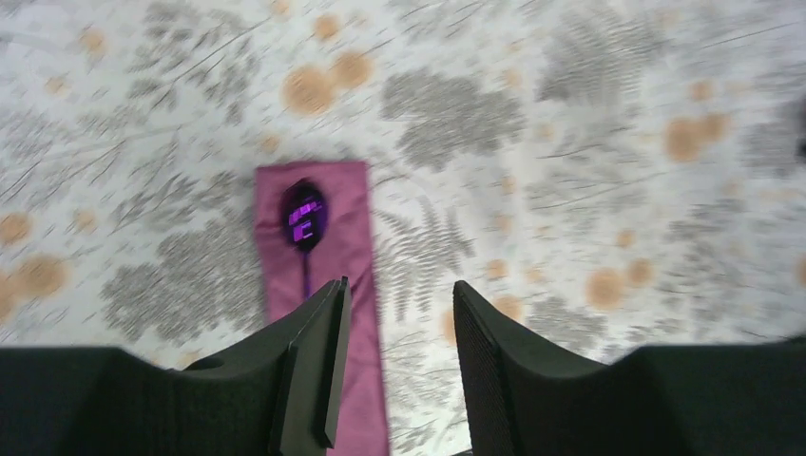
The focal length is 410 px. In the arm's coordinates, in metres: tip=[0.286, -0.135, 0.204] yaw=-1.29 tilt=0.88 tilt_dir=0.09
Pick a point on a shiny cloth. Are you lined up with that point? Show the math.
Shiny cloth: at (339, 256)
Spot straight below the gripper: (351, 252)
Offset right in the image ≈ -0.009 m
Offset up in the image ≈ -0.004 m
Image right, in the arm's axes = (cos(yaw), sin(yaw)) = (cos(-1.29), sin(-1.29)) = (0.277, -0.961)
Image up, in the arm's axes = (-sin(yaw), cos(yaw)) = (0.961, 0.277)
Move = offset right * image right + offset up * image up = -0.009 * (0.277, -0.961) + (-0.004) * (0.961, 0.277) = (-0.006, 0.008) m
Goal = tip + move = (0.286, -0.135) + (-0.006, 0.008) = (0.280, -0.127) m
Length of the move = sqrt((-0.006)^2 + 0.008^2) = 0.010 m
Lined up (within 0.02 m)? 0.010 < 0.02, so yes
